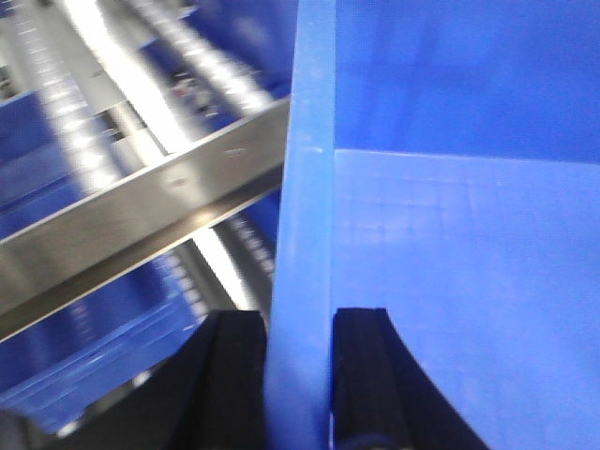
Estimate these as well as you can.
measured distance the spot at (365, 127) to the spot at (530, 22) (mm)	117
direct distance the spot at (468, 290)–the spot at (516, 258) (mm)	41
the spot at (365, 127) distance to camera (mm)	330
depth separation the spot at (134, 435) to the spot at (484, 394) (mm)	196
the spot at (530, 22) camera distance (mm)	255
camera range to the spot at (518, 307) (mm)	287
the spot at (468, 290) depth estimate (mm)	293
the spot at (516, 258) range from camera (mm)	303
